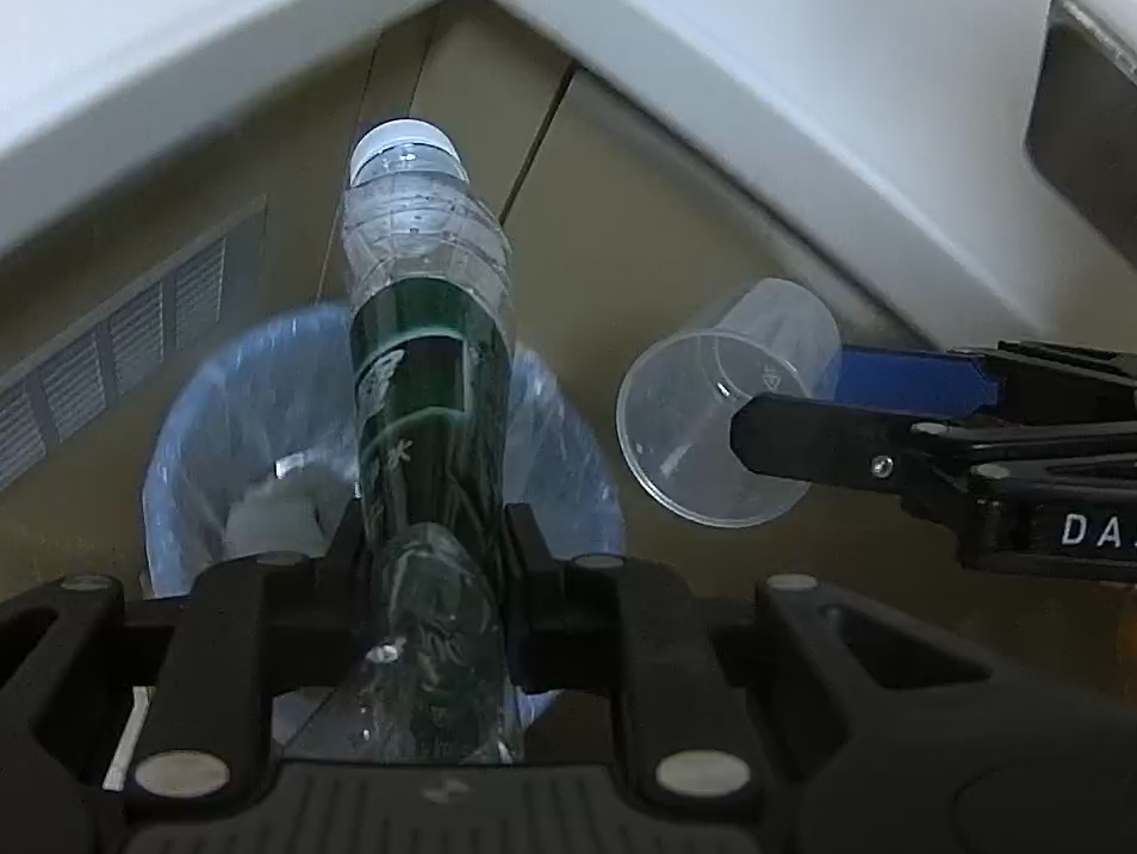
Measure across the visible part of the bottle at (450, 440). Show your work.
True size: about 2.3 cm
Edge pixels: (356, 445), (506, 438)
Apparent size = sqrt((506 - 356)^2 + (445 - 438)^2) = 150 px
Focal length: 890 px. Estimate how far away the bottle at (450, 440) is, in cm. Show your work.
Distance from the camera = focal length * true size / apparent size = 890 * 2.3 / 150 = 13.6 cm
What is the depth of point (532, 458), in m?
0.505
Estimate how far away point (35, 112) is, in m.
0.215
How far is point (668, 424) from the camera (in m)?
0.222
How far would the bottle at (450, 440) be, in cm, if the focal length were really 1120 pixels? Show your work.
Distance from the camera = focal length * true size / apparent size = 1120 * 2.3 / 150 = 17.2 cm
